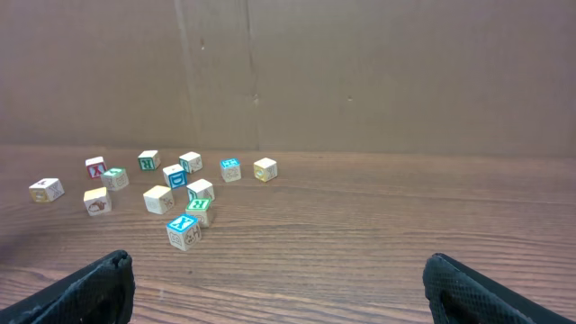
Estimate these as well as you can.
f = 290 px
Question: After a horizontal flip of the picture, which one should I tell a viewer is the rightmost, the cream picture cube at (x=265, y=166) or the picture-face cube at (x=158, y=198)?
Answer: the picture-face cube

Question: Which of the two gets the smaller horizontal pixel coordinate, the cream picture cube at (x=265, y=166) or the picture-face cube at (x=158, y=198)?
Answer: the picture-face cube

